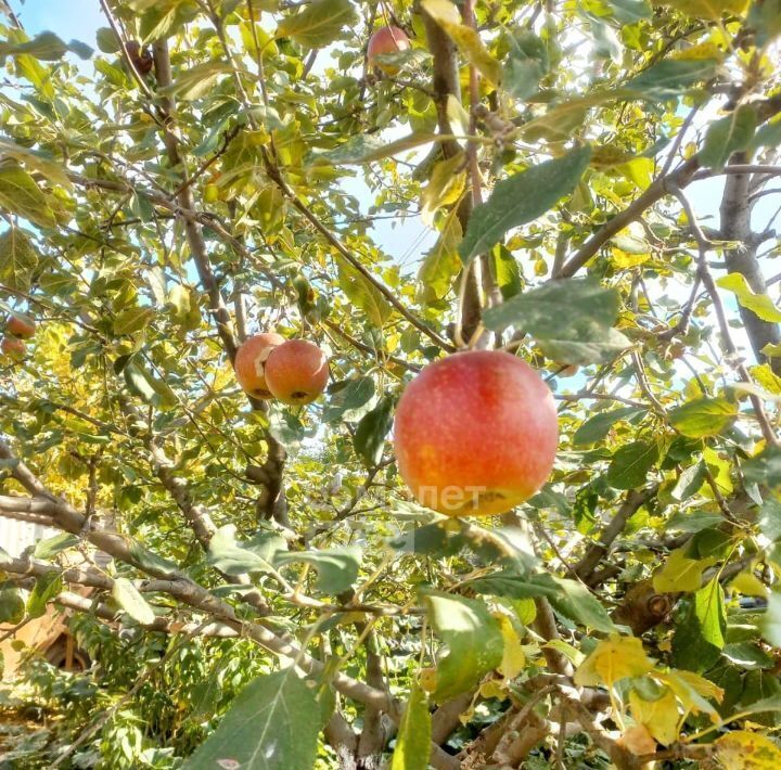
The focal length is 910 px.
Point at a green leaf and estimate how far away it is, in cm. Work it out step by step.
Position in the image: (567, 325)
Endpoints: (486, 310), (628, 341)
Span in the image = √((628 − 486)² + (341 − 310)²) = 145 px
True span ≈ 5.7 cm
Distance from the camera = focal length × true span / span in the image = 910 × 5.7 / 145 = 35.8 cm
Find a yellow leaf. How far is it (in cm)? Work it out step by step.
Position in the image: (613, 662)
Endpoints: (575, 676), (644, 651)
Span in the image = √((644 − 575)² + (676 − 651)²) = 73 px
True span ≈ 4.0 cm
Distance from the camera = focal length × true span / span in the image = 910 × 4.0 / 73 = 49.9 cm
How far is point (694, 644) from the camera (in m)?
0.641
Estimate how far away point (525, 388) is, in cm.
41.7
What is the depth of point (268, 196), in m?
0.651
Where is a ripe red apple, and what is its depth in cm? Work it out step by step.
Position in the image: (476, 433)
Endpoints: (422, 502), (528, 366)
Span in the image = √((528 − 422)² + (502 − 366)²) = 172 px
True span ≈ 7.9 cm
Distance from the camera = focal length × true span / span in the image = 910 × 7.9 / 172 = 41.8 cm
